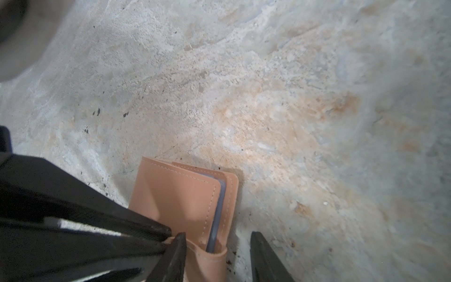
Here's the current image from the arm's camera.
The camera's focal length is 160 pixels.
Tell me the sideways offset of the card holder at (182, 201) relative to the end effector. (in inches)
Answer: 0.9 inches to the left.
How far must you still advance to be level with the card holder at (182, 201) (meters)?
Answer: 0.018 meters.
